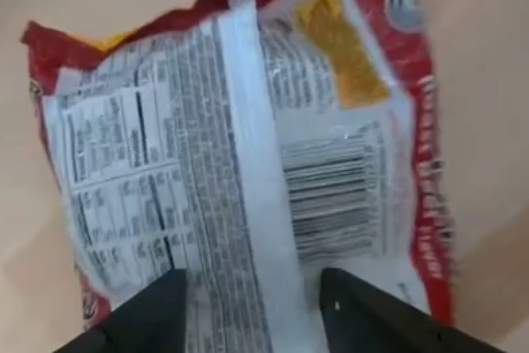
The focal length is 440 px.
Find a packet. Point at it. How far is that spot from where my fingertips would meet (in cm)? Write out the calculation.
Where the fingertips would meet: at (261, 289), depth ≈ 11.0 cm
Packet: at (237, 120), depth ≈ 11.4 cm
Forward = object depth - fingertip depth = 11.4 - 11.0 = 0.4 cm
Right of the fingertips ≈ -0.6 cm
Down from the fingertips ≈ -4.3 cm
Total distance = √(forward² + right² + down²) = √(0.4² + (-0.6)² + (-4.3)²) = 4.4 cm
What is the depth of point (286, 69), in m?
0.117
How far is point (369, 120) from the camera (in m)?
0.115
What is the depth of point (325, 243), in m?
0.111
